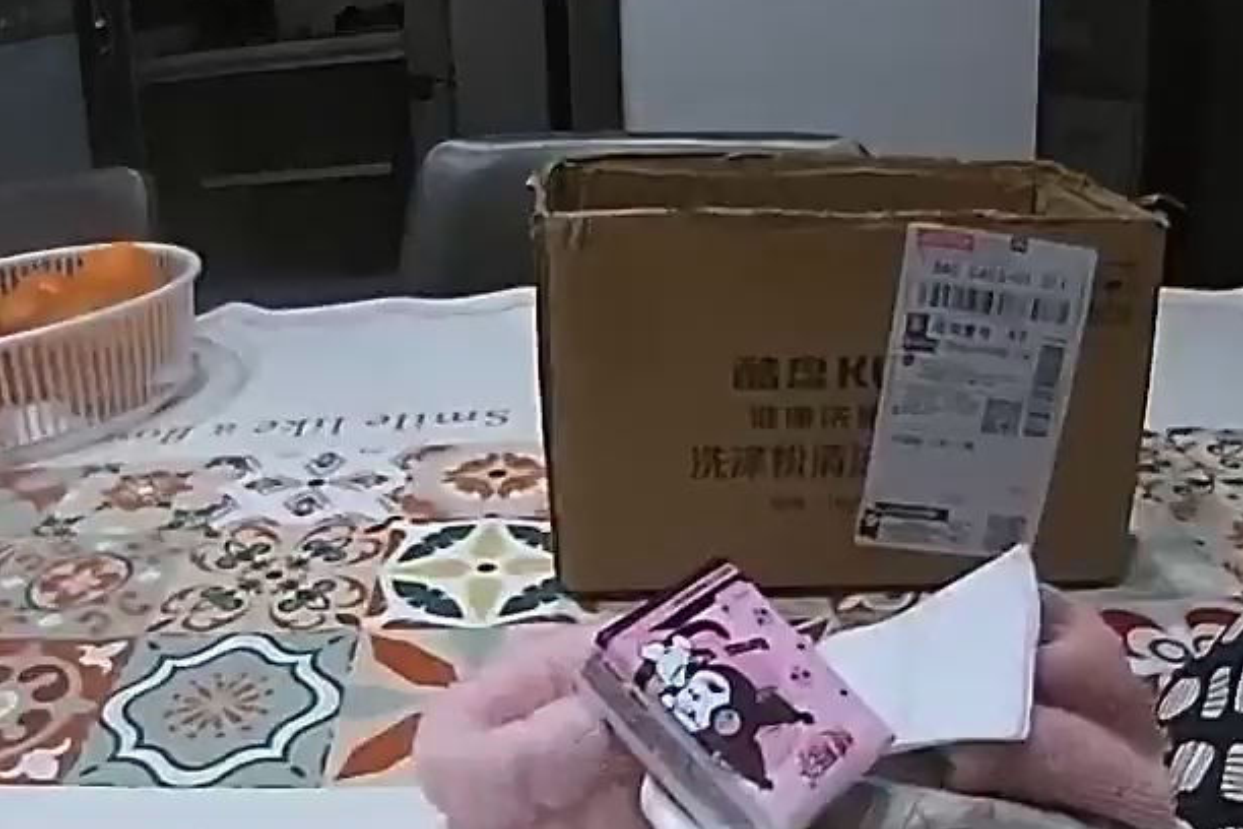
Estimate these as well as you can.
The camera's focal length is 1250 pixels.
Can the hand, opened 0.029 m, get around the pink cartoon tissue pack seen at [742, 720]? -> No
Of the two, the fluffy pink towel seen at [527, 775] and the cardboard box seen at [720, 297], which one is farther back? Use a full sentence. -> Checking the fluffy pink towel seen at [527, 775] against the cardboard box seen at [720, 297], the farther from the camera turns out to be the cardboard box.
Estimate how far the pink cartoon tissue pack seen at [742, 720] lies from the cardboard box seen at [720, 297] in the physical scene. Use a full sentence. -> The actual distance between the cardboard box seen at [720, 297] and the pink cartoon tissue pack seen at [742, 720] is close to 0.174 m.
